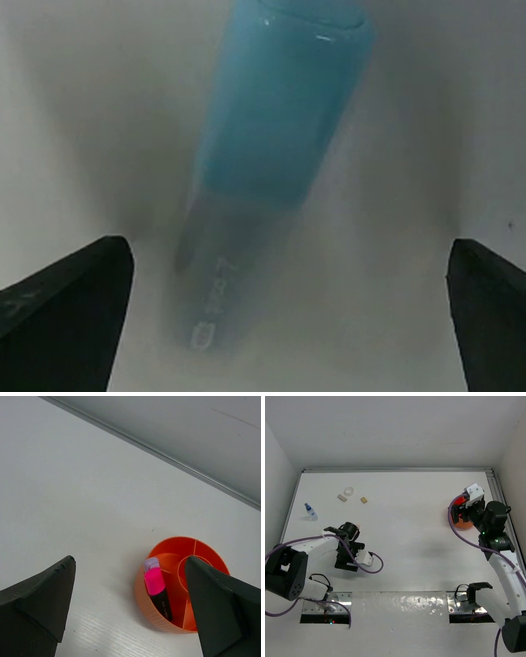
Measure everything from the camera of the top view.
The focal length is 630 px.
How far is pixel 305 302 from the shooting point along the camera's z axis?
0.560 feet

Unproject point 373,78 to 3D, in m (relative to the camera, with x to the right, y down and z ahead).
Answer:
(0.021, -0.023, 0.122)

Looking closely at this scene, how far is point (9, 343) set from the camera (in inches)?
3.69

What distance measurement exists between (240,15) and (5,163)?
66mm

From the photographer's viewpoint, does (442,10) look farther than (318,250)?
No

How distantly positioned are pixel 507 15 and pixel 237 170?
6.1 centimetres

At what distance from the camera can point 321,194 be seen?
5.65 inches

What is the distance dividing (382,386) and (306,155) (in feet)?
0.326

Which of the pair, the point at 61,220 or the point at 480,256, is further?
the point at 61,220

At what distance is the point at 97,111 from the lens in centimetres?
13.2

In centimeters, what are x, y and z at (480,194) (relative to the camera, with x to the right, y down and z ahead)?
(4.9, 0.0, 14.0)

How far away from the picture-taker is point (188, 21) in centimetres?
11.7

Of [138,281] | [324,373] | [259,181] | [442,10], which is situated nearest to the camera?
[442,10]

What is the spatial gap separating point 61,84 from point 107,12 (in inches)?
0.79

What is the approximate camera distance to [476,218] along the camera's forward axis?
0.145 meters

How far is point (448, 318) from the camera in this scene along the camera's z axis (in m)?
0.172

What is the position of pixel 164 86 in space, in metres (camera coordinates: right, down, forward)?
(-0.019, -0.022, 0.126)

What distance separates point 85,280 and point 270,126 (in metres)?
0.046

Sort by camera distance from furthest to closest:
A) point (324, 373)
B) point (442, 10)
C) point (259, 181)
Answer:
point (324, 373) → point (259, 181) → point (442, 10)

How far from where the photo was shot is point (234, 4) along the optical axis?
0.113 m

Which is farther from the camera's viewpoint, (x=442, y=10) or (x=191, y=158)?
(x=191, y=158)

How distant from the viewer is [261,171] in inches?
5.29

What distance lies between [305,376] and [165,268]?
2.44 inches
